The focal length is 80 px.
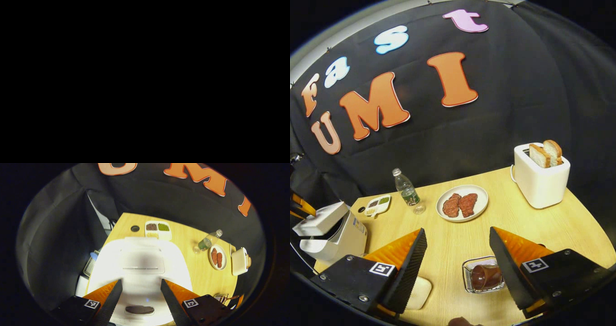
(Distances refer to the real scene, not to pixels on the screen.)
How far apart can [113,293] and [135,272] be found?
0.100 m

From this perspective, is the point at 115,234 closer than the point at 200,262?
No

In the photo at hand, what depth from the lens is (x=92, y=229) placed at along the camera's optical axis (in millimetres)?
807

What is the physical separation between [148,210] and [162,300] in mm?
604

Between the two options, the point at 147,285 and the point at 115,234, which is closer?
the point at 147,285

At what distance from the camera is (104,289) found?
105 millimetres

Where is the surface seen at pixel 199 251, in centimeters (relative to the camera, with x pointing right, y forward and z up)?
(31.6, 40.2, -3.7)

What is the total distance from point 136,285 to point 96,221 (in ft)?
3.098

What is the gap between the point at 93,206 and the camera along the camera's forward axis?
65.5 cm

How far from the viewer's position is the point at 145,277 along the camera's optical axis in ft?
0.616

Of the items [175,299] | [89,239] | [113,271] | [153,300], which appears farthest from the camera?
[89,239]

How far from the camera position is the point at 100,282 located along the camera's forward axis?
0.163 metres

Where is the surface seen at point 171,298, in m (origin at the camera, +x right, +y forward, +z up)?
(0.043, 0.096, -0.091)

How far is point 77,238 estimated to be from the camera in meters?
0.591

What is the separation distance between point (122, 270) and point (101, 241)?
104.6 cm

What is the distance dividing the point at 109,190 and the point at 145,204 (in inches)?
13.94

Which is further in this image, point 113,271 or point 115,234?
point 115,234

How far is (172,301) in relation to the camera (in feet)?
0.296

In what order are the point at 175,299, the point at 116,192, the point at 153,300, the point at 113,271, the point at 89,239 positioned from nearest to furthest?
the point at 175,299, the point at 153,300, the point at 113,271, the point at 116,192, the point at 89,239

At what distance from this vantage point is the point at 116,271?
0.192 metres

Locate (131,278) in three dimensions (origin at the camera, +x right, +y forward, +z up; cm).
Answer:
(-3.2, 18.4, -9.3)

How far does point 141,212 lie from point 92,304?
662 millimetres

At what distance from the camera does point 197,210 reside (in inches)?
15.87
